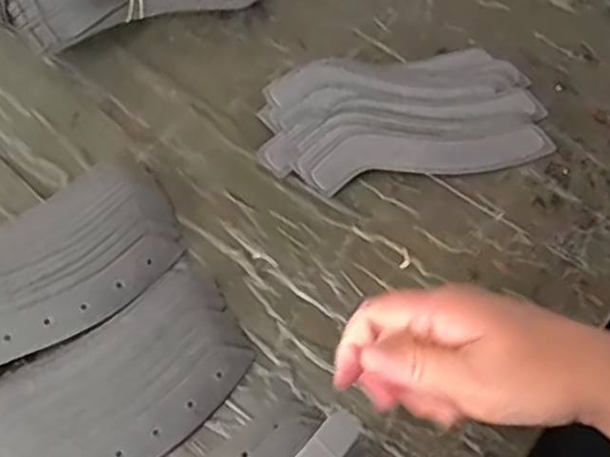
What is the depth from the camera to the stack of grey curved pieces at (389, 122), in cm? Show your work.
Opposite edges: (258, 155), (545, 109)
Real size parallel to the image plane ≈ 20.0 cm
Size in the image = √((545 - 258)² + (155 - 109)²) = 291 px
Focal length ≈ 720 px
Depth = focal length × real size / size in the image = 720 × 20.0 / 291 = 49.5 cm
